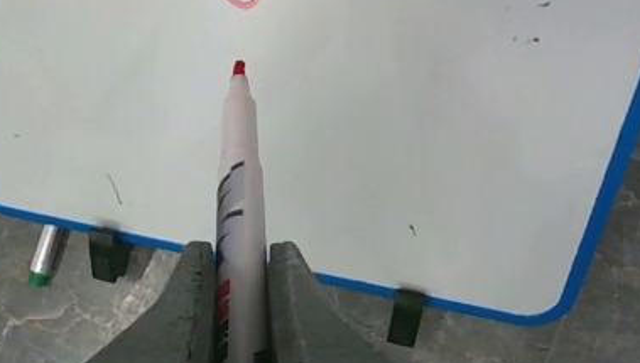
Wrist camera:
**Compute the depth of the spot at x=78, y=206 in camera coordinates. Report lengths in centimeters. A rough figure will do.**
35 centimeters

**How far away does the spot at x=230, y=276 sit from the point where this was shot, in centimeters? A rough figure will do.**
12 centimeters

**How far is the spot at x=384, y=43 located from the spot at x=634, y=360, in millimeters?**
204 millimeters

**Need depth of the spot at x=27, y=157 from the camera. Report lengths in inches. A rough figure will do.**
13 inches

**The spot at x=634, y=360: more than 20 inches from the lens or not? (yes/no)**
No

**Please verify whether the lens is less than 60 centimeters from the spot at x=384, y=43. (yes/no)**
Yes

